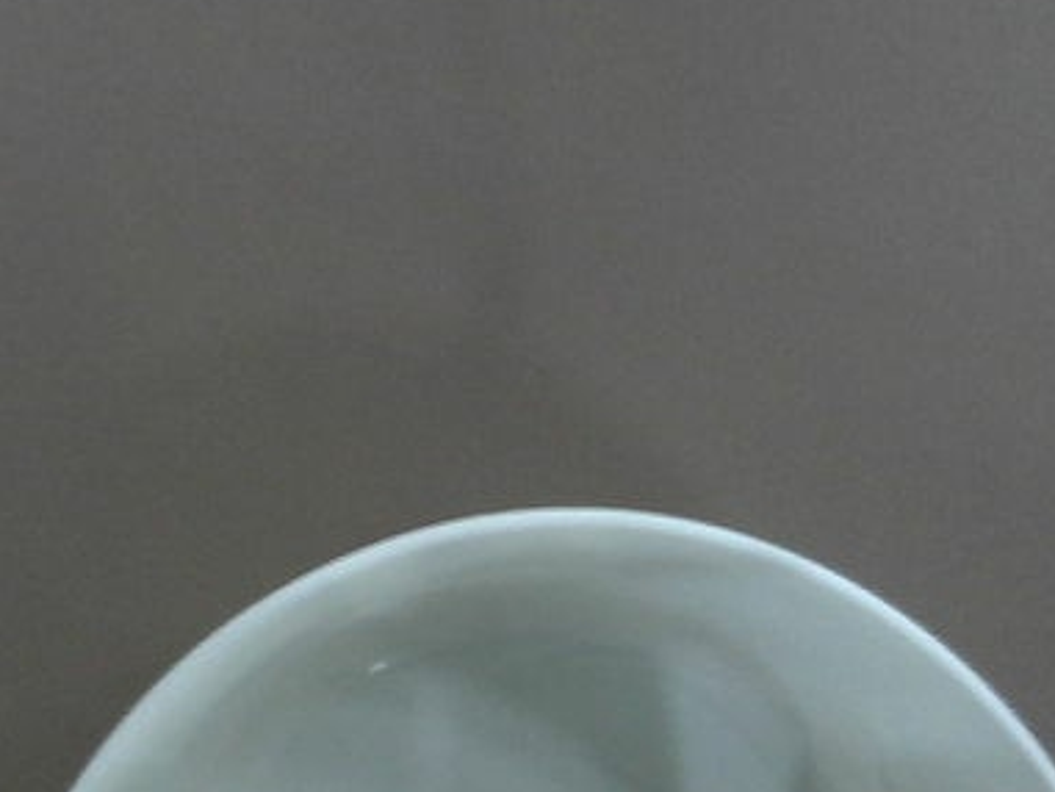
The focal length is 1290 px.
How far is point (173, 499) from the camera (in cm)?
17.9
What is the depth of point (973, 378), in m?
0.188
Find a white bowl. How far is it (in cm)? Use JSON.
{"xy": [635, 740], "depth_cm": 17.5}
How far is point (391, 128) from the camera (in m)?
0.189
